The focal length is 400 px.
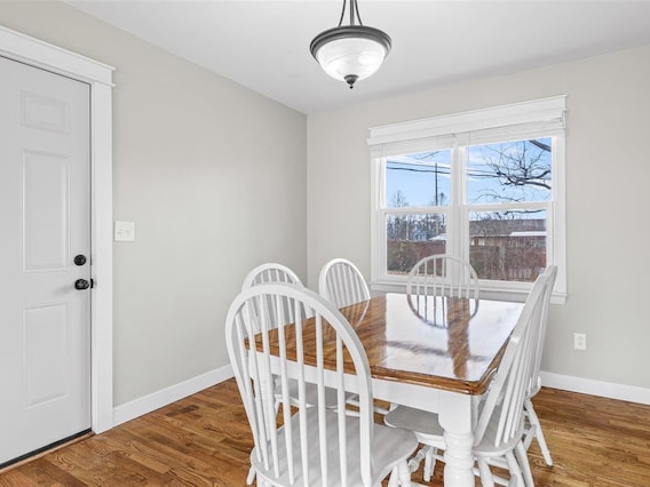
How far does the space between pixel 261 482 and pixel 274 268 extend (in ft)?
3.75

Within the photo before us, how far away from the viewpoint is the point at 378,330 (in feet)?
5.65

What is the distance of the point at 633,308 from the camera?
280cm

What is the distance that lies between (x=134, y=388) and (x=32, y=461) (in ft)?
2.03

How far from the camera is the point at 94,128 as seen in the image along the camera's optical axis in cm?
232

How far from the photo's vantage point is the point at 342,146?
4.02 meters

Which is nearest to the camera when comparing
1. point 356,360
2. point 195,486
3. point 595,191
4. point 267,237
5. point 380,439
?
point 356,360

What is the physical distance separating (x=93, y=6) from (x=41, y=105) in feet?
2.11

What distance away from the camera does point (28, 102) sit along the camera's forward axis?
2.06 meters

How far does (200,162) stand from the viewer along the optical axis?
9.96 feet

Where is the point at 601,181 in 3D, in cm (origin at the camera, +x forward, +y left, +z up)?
(288, -200, 45)

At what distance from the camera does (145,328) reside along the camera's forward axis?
2647 millimetres

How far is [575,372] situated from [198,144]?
330 centimetres

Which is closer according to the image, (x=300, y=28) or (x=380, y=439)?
(x=380, y=439)

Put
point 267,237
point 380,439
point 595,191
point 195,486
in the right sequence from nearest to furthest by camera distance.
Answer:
point 380,439 → point 195,486 → point 595,191 → point 267,237

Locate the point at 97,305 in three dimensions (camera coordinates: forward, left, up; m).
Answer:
(2.34, 1.33, -0.37)

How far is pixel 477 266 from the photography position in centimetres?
339

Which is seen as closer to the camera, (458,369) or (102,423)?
(458,369)

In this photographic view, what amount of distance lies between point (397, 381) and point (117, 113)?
2.31 m

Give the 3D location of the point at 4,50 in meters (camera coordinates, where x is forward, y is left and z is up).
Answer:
(1.94, 1.56, 0.94)

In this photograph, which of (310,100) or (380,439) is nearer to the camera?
(380,439)

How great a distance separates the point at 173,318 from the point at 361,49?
218 cm

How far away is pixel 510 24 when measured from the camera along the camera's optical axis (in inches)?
96.4
